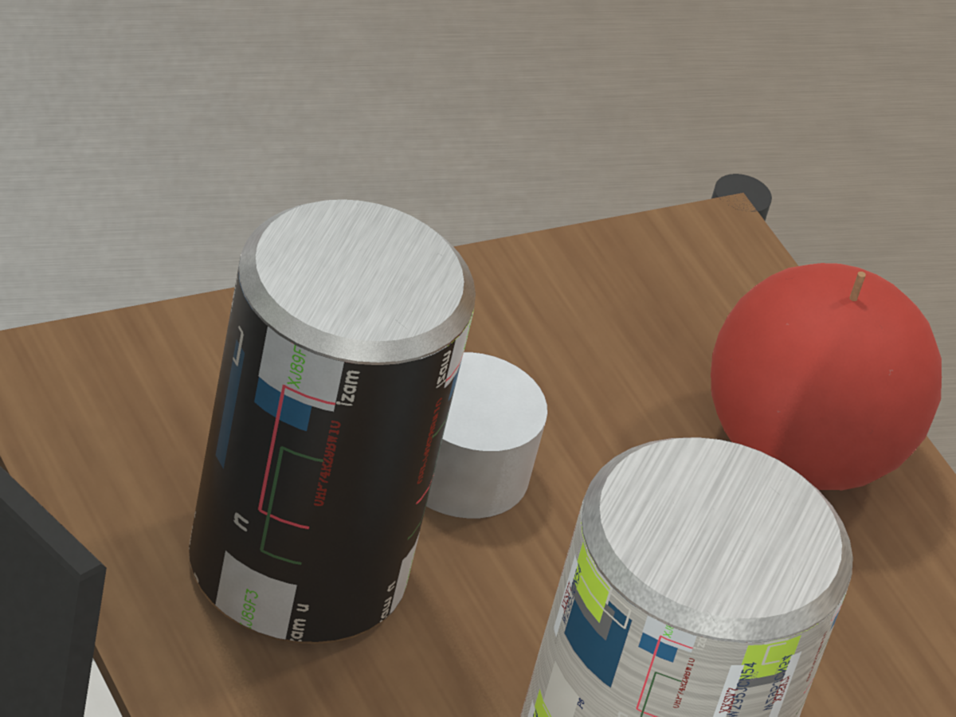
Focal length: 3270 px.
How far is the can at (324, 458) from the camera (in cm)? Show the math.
True size: about 13.3 cm
Edge pixels: (291, 642), (371, 202)
Size in pixels = sqrt((371 - 291)^2 + (642 - 202)^2) = 447 px
Depth = focal length * true size / size in pixels = 3270 * 13.3 / 447 = 97.3 cm
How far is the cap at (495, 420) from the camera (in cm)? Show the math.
True size: about 5.0 cm
Edge pixels: (472, 517), (510, 363)
Size in pixels = sqrt((510 - 472)^2 + (517 - 363)^2) = 159 px
Depth = focal length * true size / size in pixels = 3270 * 5.0 / 159 = 102.8 cm
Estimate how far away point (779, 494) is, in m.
0.88
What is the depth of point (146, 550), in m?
0.98
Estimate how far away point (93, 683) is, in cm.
135.4
